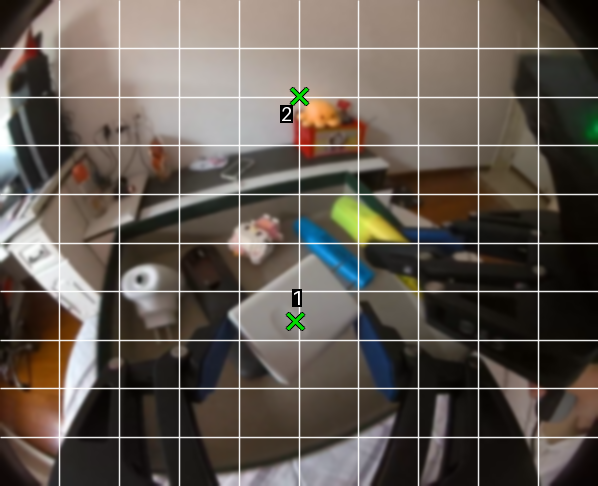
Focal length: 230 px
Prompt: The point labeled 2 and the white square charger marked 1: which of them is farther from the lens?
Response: The point labeled 2.

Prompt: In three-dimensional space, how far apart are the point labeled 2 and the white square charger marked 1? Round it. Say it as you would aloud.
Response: Forty-five inches.

